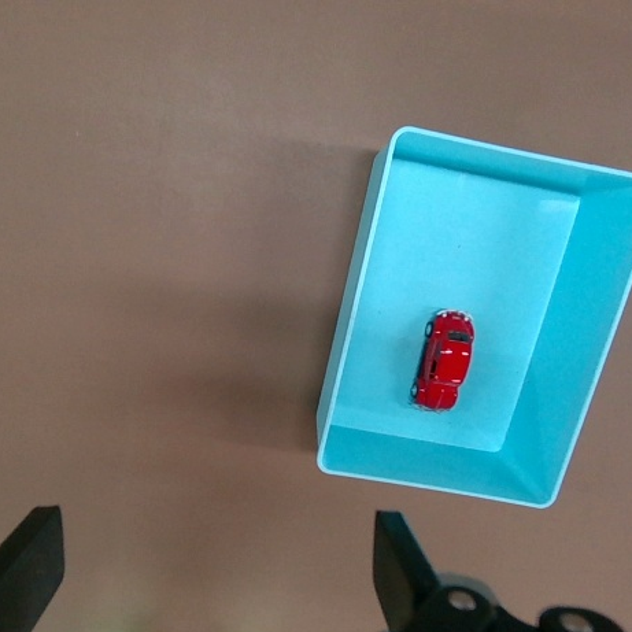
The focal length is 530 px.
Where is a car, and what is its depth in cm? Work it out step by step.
Pixel: (444, 362)
Opposite edges: (433, 408), (455, 311)
Size in pixels = √((455 − 433)² + (408 − 311)²) = 99 px
True size ≈ 10.7 cm
Depth = focal length × true size / size in pixels = 530 × 10.7 / 99 = 57.3 cm
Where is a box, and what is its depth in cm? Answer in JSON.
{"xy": [524, 240], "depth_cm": 56.2}
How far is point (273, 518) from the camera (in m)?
0.632
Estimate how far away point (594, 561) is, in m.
0.649
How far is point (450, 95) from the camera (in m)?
0.530
